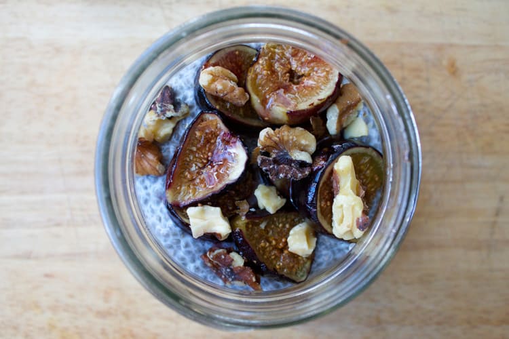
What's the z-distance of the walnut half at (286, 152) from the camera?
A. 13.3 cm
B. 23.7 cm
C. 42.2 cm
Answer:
B.
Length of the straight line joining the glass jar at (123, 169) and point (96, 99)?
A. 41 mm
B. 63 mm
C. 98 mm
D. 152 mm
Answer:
B.
